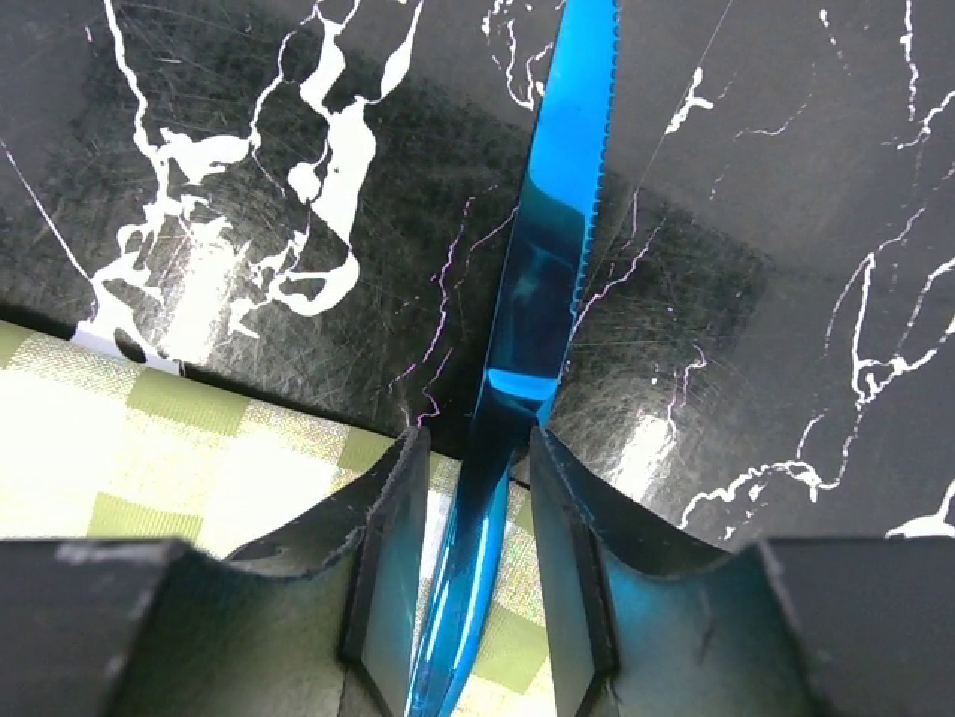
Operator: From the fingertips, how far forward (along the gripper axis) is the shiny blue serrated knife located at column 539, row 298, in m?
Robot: 0.024 meters
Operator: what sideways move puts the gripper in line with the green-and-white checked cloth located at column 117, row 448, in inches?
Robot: 3.3 inches left
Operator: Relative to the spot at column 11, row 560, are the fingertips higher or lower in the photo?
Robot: higher
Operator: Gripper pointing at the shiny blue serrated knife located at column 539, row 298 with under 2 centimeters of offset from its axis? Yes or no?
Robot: no
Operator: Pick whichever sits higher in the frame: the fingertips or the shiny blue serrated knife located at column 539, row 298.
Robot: the shiny blue serrated knife located at column 539, row 298
